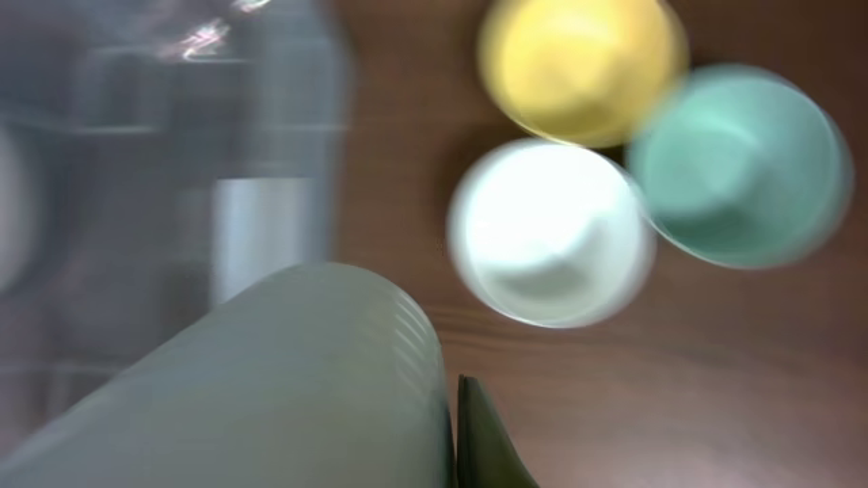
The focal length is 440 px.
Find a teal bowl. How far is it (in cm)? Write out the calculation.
Position in the image: (739, 164)
Edge pixels: (669, 101), (818, 246)
Size in pixels = √((818 - 669)² + (246 - 101)²) = 208 px
Actual size ≈ 14.0 cm
Distance from the camera = focal length × actual size / size in pixels = 440 × 14.0 / 208 = 29.6 cm
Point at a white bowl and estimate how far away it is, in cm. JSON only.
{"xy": [549, 229], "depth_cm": 32.1}
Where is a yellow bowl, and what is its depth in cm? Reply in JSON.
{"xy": [583, 58], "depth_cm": 32.5}
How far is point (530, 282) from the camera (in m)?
0.318
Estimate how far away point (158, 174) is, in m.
0.371
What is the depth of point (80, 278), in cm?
37.6
